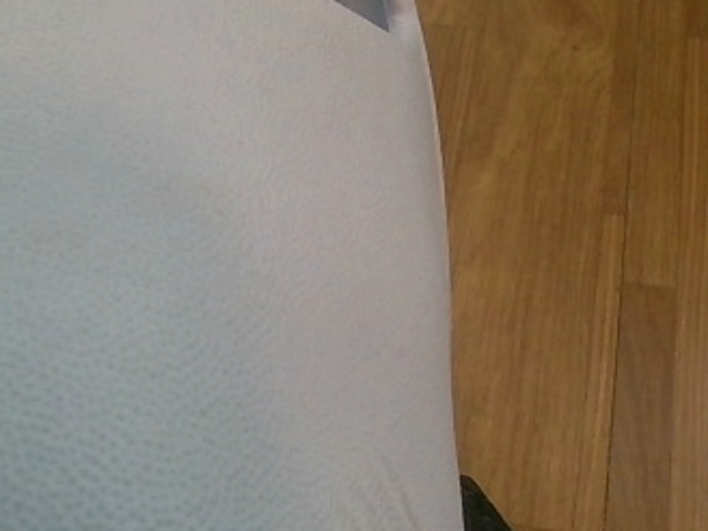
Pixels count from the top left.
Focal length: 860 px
[INFO] closer: point 134,44 or point 674,478: point 134,44
[INFO] depth reading for point 579,31 (mm): 699
[INFO] estimated 3D distance, point 333,262 to point 704,117 (mm): 641
